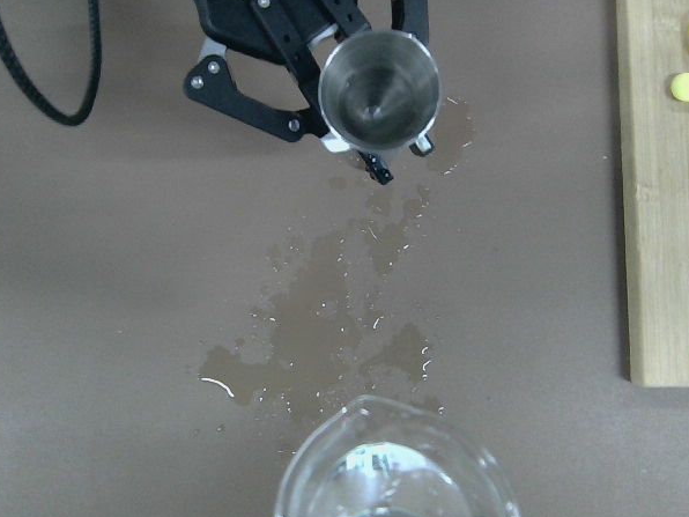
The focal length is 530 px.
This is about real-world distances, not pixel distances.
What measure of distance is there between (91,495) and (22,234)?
21.0 cm

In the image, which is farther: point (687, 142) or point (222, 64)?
point (687, 142)

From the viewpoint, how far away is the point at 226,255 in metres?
0.418

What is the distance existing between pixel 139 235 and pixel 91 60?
149mm

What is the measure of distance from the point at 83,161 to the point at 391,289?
0.265 m

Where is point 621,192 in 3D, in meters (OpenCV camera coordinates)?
(0.217, -0.052, 0.421)

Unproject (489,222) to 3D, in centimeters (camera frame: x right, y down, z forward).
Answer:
(11.4, -2.8, 42.0)

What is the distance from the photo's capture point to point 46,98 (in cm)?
42.8

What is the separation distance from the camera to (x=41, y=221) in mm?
420

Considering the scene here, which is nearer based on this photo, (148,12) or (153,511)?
(153,511)

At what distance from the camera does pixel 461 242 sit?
1.373 feet

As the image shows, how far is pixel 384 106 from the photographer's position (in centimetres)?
23.2

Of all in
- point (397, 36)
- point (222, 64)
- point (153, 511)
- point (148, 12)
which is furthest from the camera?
point (148, 12)

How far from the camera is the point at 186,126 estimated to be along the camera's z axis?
1.397 feet

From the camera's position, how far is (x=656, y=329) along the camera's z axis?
396 mm

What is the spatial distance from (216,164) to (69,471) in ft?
0.856

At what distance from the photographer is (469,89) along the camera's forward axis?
42.8 centimetres

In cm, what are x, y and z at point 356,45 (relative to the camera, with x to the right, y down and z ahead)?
(0.5, -8.4, 21.1)

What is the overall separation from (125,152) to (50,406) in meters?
0.206

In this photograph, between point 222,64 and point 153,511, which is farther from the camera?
point 153,511

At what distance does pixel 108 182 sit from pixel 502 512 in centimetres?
39.6

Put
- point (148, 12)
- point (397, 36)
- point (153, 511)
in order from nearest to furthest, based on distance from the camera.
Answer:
point (397, 36), point (153, 511), point (148, 12)

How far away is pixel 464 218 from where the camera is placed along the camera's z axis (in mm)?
420
